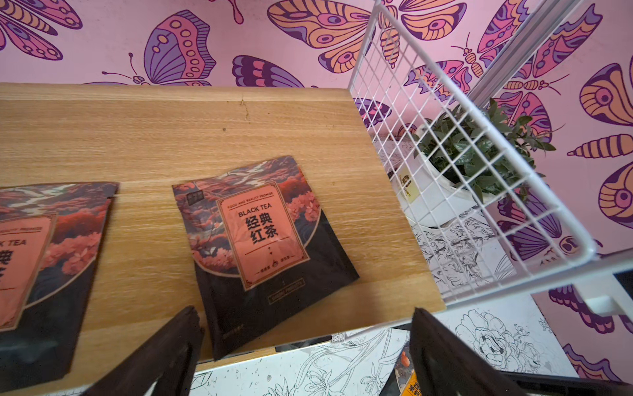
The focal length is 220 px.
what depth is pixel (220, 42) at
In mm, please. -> The camera is 380 mm from pixel (220, 42).
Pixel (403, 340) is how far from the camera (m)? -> Looks like 0.340 m.
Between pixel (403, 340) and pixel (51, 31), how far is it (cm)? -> The distance is about 69.3 cm.
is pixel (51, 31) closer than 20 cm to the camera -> No.
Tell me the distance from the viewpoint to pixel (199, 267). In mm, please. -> The camera is 112 mm from pixel (199, 267).
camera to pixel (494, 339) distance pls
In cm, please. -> Roughly 36.5 cm.
